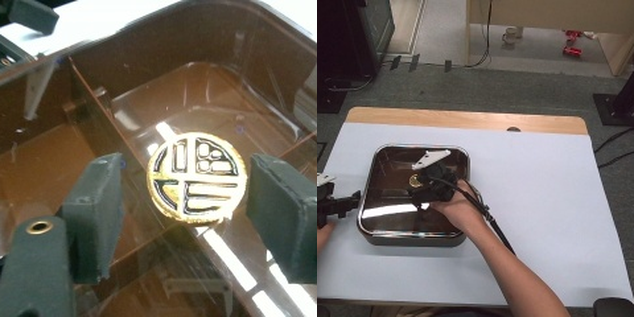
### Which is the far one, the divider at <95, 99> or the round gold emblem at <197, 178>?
divider

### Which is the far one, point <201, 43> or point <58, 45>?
point <58, 45>

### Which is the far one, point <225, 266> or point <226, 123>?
point <226, 123>

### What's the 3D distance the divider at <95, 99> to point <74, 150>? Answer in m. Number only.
0.05

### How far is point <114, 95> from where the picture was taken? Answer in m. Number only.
0.22

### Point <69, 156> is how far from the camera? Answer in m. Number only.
0.20

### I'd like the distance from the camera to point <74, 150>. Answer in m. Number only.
0.20

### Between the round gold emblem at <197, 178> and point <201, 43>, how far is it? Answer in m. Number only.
0.16

